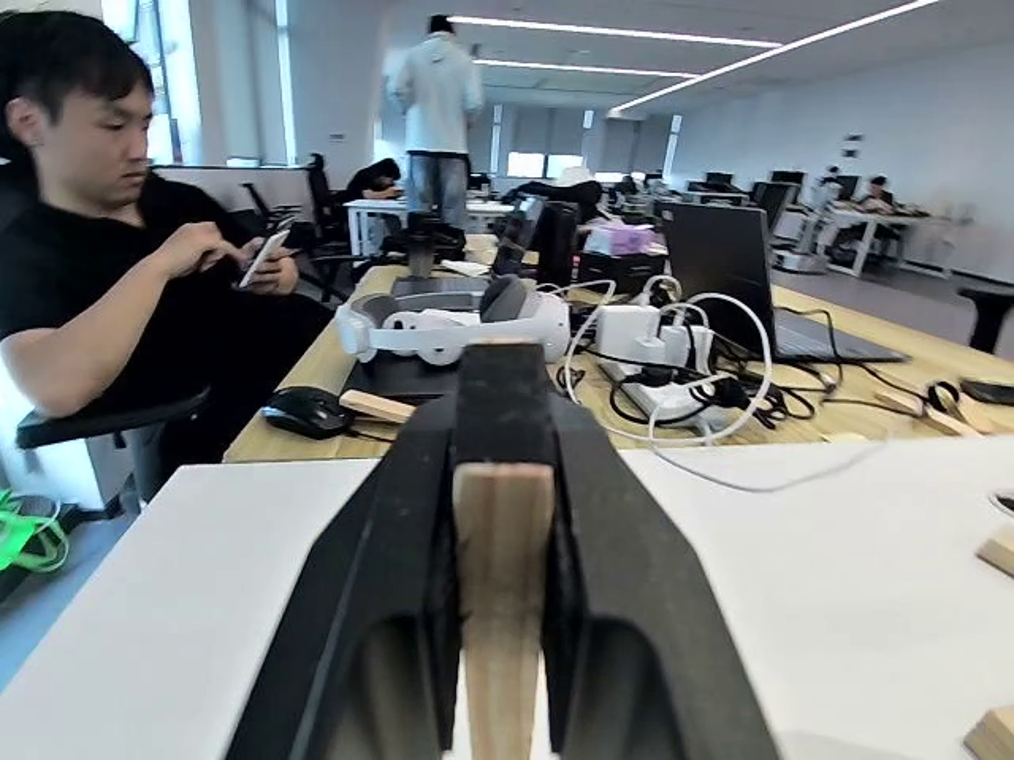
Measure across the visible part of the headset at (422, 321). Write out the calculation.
Physical size ~ 28.4 cm
Endpoints: (336, 324), (568, 317)
Apparent size = sqrt((568 - 336)**2 + (324 - 317)**2) = 232 px
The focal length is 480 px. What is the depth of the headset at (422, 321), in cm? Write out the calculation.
Depth = focal length * physical size / apparent size = 480 * 28.4 / 232 = 58.8 cm
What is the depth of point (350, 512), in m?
0.07
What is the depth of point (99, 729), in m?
0.23
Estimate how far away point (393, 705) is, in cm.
5.6
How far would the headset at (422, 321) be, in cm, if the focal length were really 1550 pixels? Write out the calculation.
Depth = focal length * physical size / apparent size = 1550 * 28.4 / 232 = 189.7 cm
